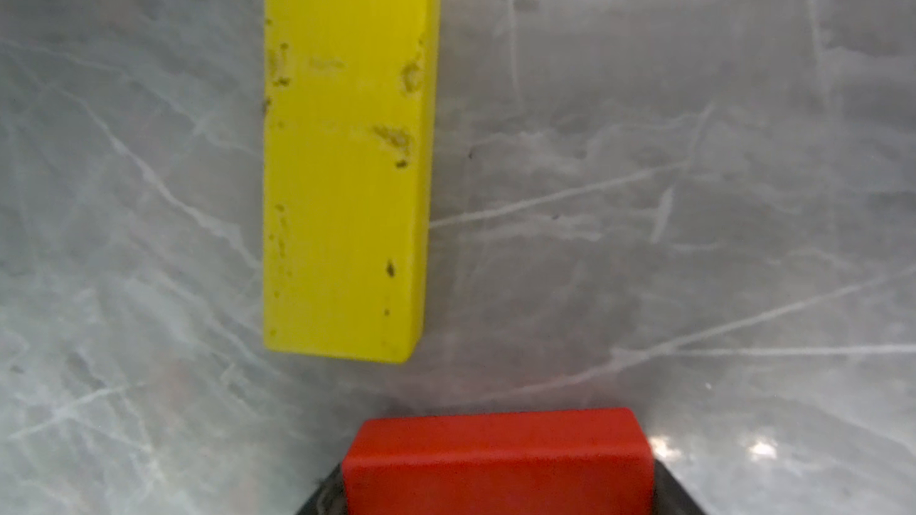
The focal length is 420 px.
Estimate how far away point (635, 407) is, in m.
0.096
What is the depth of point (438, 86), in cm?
8.9
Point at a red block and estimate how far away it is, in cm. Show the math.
Location: (497, 500)
Edge pixels: (349, 508), (652, 495)
Size in pixels = √((652 − 349)² + (508 − 495)²) = 303 px
True size ≈ 5.7 cm
Depth = focal length × true size / size in pixels = 420 × 5.7 / 303 = 7.9 cm
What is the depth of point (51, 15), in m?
0.090
